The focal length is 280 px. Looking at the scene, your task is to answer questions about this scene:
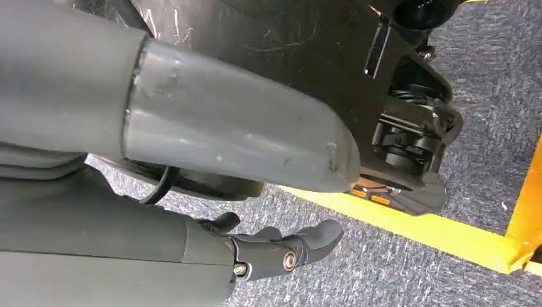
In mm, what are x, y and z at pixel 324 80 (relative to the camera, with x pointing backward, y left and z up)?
(-165, -32, 45)

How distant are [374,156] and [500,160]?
80.1 centimetres

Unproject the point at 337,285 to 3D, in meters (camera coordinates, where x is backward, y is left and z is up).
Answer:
(-0.924, -0.223, -0.437)

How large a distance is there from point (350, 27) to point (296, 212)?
0.91 m

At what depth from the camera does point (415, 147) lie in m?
0.23

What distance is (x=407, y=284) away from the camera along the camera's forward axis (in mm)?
823

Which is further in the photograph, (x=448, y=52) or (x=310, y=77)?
(x=448, y=52)

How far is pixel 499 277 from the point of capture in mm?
723

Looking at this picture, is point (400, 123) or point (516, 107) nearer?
point (400, 123)

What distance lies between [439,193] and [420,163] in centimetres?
67.6

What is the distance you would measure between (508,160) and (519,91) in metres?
0.20

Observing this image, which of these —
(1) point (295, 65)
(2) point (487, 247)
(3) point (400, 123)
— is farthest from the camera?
(2) point (487, 247)

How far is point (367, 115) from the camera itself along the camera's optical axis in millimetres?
187

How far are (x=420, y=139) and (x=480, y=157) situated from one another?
0.74 m

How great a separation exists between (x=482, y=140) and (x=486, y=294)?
1.378 feet

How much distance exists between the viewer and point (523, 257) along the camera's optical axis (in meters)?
0.70

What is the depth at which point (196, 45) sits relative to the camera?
0.436 feet

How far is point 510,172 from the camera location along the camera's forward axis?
2.461 feet

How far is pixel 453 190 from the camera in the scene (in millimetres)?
807

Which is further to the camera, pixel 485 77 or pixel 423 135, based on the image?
pixel 485 77

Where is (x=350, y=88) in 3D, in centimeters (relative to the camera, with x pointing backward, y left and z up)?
(-17.7, -5.1, 4.3)

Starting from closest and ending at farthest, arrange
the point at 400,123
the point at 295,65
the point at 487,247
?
the point at 295,65 < the point at 400,123 < the point at 487,247

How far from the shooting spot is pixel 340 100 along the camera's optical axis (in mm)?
173
